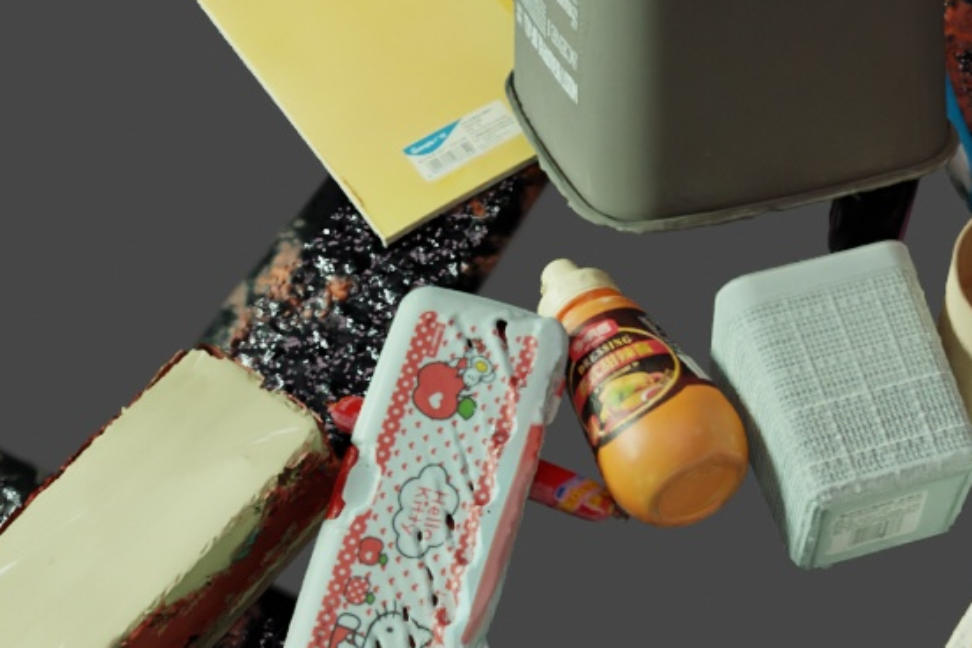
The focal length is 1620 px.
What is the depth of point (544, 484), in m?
0.732
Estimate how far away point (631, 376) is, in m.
0.711
